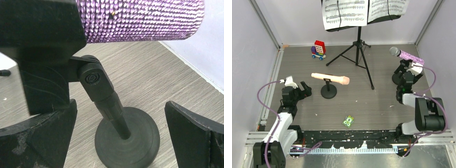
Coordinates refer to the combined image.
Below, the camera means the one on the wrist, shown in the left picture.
depth of the black clip at (x=39, y=31) (centimetres) = 6.3
pixel (x=63, y=88) distance from lens (centimetres) = 10.0
Euclidean distance the black clip at (x=39, y=31) to pixel (x=163, y=153) (centimetres) = 23.7
spatial distance pixel (x=148, y=64) to pixel (x=63, y=88) (centimetres) = 26.9
pixel (x=84, y=147) distance from lens (centimetres) = 26.4
nearest to cam (pixel (x=80, y=119)|pixel (x=8, y=138)) = pixel (x=8, y=138)
